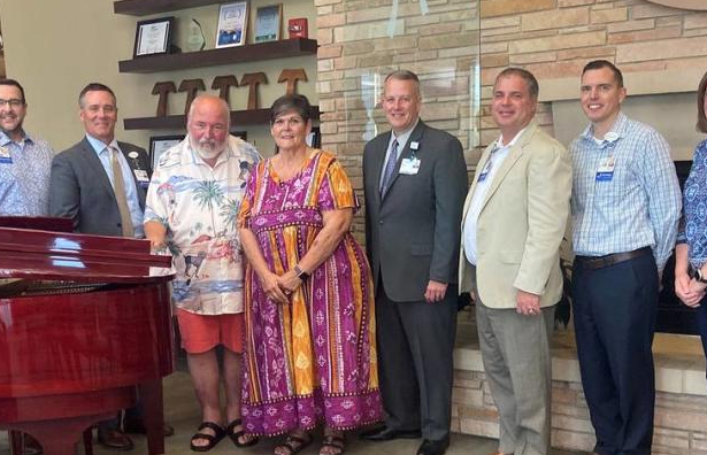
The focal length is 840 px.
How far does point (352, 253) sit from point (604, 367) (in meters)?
1.08

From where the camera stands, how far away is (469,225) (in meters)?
3.14

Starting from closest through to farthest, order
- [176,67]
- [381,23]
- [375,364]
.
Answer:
[375,364], [381,23], [176,67]

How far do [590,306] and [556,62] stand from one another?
4.37 ft

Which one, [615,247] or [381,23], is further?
[381,23]

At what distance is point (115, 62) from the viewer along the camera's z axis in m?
6.42

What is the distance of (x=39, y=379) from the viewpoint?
222cm

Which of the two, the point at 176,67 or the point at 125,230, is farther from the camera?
the point at 176,67

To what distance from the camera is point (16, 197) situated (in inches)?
143

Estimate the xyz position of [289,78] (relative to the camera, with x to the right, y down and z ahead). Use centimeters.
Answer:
(-43, -98, 558)

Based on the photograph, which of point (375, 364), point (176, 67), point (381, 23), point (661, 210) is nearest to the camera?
point (661, 210)

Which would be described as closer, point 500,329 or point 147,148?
point 500,329

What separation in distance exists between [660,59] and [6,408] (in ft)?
9.58

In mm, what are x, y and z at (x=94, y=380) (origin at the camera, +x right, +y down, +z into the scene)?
(-716, 425, 2281)

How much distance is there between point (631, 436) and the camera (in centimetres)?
305

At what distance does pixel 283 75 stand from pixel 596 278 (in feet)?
10.4

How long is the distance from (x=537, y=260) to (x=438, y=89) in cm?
139

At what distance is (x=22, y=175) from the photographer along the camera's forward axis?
3.63 meters

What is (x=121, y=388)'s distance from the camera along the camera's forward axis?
2401 mm

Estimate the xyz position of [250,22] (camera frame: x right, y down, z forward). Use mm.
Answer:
(-708, -1398, 5787)

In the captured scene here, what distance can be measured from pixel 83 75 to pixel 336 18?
9.05ft

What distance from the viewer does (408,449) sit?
3.52 metres

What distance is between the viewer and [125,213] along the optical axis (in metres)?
3.68
